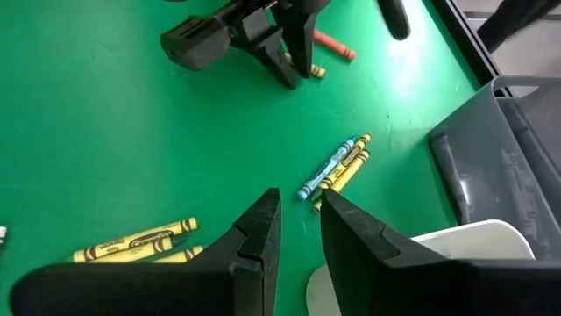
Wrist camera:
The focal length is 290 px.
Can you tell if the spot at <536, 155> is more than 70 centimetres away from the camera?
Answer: no
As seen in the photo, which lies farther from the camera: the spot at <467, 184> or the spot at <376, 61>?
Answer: It's the spot at <376, 61>.
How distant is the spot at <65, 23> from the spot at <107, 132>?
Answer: Roughly 11.2 centimetres in a straight line.
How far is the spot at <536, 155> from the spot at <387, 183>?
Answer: Around 19.5 centimetres, point to point.
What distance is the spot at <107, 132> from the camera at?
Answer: Estimated at 21.7 centimetres.
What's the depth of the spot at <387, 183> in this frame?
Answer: Maybe 26.9 centimetres.
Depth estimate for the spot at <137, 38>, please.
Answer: Roughly 25.6 centimetres.
